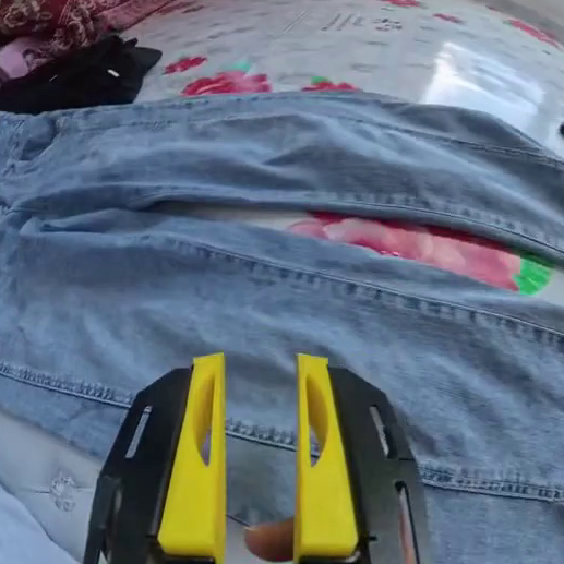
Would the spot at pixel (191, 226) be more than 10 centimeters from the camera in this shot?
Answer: Yes.
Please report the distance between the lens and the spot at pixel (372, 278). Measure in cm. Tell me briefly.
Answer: Around 24.5 centimeters.
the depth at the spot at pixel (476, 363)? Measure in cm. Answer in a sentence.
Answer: It's roughly 20.3 centimeters from the lens.
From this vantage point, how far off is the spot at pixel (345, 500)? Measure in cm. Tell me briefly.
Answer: About 5.8 centimeters.
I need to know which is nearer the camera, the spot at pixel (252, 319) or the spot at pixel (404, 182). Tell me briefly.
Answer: Closer: the spot at pixel (252, 319)
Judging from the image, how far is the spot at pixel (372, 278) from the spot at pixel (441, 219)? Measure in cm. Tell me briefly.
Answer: roughly 10.2 centimeters
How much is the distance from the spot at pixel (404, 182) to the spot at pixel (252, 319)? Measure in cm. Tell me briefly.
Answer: Approximately 20.5 centimeters.
